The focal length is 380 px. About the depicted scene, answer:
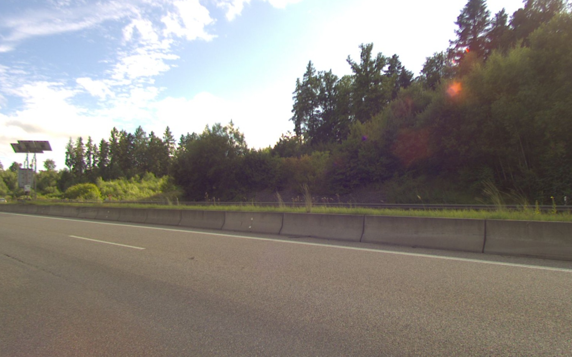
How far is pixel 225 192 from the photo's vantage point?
2142 inches

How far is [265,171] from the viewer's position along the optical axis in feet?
170

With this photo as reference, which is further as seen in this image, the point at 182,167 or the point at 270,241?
the point at 182,167

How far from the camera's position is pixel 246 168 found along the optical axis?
170 ft

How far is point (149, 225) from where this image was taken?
67.4 feet

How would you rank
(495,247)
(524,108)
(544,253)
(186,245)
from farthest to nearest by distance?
(524,108) → (186,245) → (495,247) → (544,253)

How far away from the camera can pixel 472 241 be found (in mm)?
9380

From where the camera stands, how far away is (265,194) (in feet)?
164

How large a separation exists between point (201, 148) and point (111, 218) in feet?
96.8

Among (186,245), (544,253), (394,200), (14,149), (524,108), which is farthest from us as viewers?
(14,149)

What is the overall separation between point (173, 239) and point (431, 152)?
25.5 metres

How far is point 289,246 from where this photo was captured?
1107 centimetres

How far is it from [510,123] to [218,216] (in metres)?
22.3

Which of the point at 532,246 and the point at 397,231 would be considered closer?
the point at 532,246

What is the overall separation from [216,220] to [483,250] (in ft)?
36.1

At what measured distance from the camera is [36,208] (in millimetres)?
36200

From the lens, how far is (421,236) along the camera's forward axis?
1031 cm

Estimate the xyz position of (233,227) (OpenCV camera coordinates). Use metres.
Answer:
(-2.15, 1.97, 15.87)

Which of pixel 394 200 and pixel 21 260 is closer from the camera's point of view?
pixel 21 260

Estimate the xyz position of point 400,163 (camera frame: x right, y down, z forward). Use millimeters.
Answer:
(11750, -1492, 38886)

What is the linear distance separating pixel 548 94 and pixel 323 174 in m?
21.7

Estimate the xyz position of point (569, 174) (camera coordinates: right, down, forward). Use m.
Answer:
(19.23, -0.24, 25.39)

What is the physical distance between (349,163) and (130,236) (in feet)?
97.1
